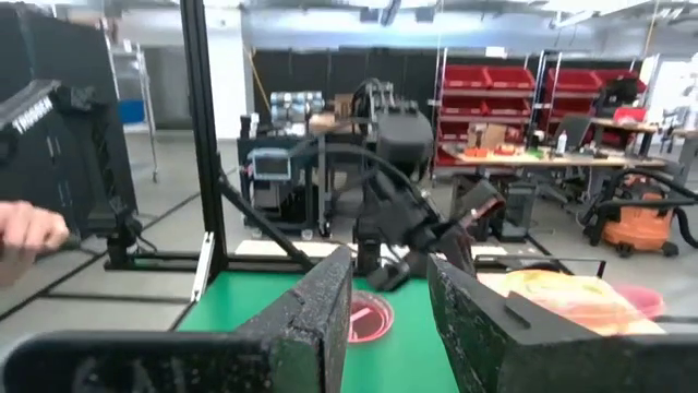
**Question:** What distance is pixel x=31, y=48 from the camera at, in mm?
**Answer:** 2236 millimetres

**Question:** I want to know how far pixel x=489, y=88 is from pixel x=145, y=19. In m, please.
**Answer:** 4.235 metres

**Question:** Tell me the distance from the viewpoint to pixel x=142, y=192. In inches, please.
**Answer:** 151.8 inches

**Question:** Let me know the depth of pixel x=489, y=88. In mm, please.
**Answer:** 3882 millimetres

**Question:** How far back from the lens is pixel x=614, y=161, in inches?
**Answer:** 114.7 inches

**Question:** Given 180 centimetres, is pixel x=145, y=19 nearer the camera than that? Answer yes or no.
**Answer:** no

